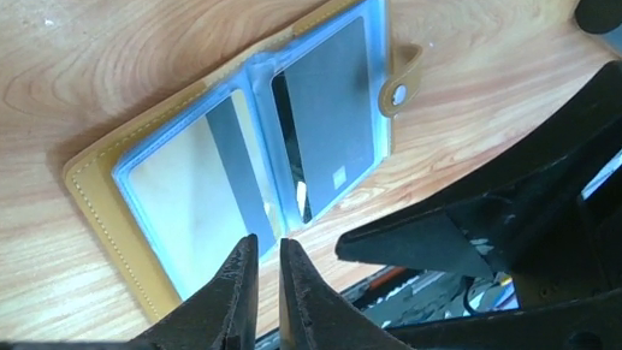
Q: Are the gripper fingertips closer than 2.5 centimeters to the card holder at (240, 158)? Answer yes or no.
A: No.
